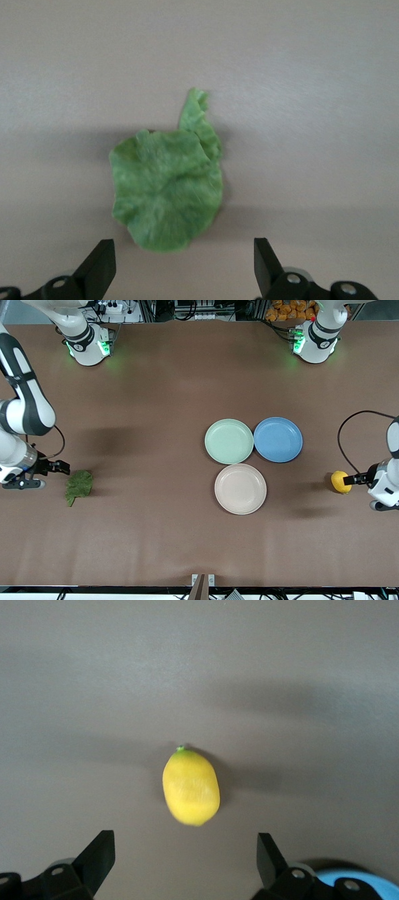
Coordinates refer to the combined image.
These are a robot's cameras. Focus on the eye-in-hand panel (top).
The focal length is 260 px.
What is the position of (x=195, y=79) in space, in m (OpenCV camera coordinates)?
(-0.004, -0.063, 0.230)

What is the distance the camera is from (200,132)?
228 millimetres

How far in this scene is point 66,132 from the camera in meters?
0.244

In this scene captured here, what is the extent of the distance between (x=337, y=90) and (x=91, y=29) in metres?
0.223

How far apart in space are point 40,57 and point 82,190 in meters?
0.130

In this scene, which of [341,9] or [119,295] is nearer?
[341,9]

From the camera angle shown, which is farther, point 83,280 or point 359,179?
point 359,179

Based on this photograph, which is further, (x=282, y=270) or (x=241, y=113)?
(x=241, y=113)

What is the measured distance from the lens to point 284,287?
0.101m

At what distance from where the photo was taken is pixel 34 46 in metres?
0.238

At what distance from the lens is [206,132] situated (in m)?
0.227

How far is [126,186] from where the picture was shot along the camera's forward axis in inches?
9.51

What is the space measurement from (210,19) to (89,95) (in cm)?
12.8

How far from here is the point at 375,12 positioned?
0.696ft

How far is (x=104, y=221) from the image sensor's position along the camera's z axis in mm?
251

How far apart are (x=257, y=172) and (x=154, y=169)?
0.307ft

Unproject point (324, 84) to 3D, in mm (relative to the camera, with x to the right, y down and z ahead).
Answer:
(107, -56, 221)

